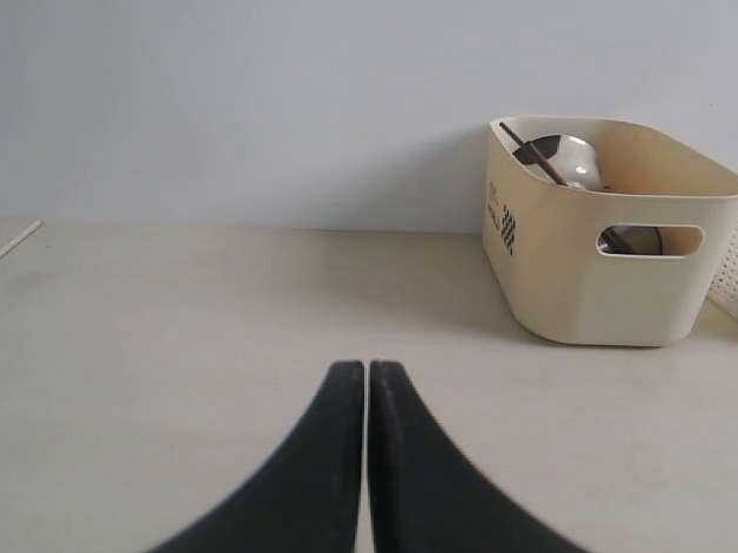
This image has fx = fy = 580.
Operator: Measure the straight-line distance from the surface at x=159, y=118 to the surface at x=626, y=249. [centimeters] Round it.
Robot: They're about 49 cm apart.
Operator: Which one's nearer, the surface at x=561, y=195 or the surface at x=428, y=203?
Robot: Closer: the surface at x=561, y=195
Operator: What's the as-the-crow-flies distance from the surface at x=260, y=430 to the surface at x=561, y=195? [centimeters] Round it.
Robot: The distance is about 28 cm.
